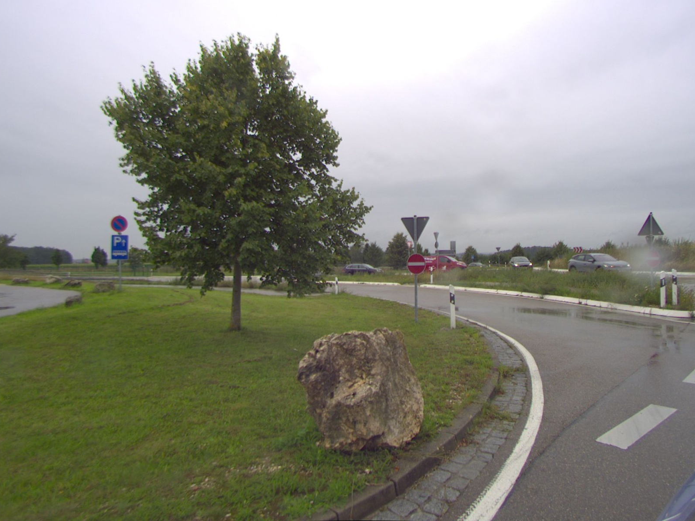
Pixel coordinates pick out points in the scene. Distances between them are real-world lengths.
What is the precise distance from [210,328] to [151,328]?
116 cm

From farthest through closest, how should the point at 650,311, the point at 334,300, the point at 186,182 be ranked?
the point at 334,300 → the point at 650,311 → the point at 186,182

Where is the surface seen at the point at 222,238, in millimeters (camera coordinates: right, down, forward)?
(-2103, -363, 7344)

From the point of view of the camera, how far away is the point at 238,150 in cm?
725

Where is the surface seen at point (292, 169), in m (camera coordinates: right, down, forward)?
(-1.11, -1.78, 8.77)

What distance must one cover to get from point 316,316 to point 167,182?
6.74 metres

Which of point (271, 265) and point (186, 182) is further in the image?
point (186, 182)

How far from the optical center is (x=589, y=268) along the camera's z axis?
2371 centimetres

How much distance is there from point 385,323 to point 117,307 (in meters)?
6.83

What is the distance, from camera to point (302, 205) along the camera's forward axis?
324 inches

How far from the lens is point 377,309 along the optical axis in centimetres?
1654

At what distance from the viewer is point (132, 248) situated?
7.39 meters

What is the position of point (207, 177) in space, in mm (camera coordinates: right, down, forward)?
(-2323, -1329, 7271)

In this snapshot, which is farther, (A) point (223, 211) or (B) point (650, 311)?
(B) point (650, 311)

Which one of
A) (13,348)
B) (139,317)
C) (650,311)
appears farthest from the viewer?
(650,311)

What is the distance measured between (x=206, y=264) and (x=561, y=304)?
13341 mm

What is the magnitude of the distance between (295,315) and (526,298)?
10515 millimetres

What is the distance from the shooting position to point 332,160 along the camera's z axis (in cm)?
923

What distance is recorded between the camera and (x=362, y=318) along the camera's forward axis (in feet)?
42.6

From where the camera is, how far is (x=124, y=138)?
25.0ft

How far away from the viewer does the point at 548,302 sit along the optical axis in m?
16.5

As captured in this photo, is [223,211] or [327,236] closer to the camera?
[223,211]

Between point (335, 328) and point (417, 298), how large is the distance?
36.3ft
